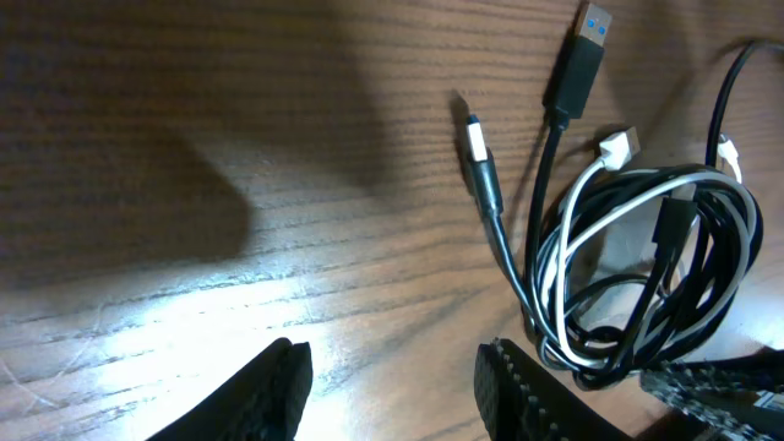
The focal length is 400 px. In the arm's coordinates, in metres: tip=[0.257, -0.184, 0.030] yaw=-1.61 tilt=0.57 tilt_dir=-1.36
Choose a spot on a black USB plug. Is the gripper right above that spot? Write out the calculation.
Black USB plug: at (576, 69)
Going straight down, the gripper lands at: (324, 289)
Error right in the image ≈ 0.100 m
Error up in the image ≈ 0.070 m
Image right, in the arm's axes = (cos(yaw), sin(yaw)) = (cos(-1.61), sin(-1.61)) = (-0.039, -0.999)
Image up, in the arm's axes = (-sin(yaw), cos(yaw)) = (0.999, -0.039)
Move = error right * image right + error up * image up = 0.100 * (-0.039, -0.999) + 0.070 * (0.999, -0.039) = (0.066, -0.103) m
New position = tip + move = (0.257, -0.184) + (0.066, -0.103) = (0.323, -0.287) m
Length of the move = sqrt(0.066^2 + (-0.103)^2) = 0.122 m
Lined up (within 0.02 m)? 0.122 >= 0.02, so no
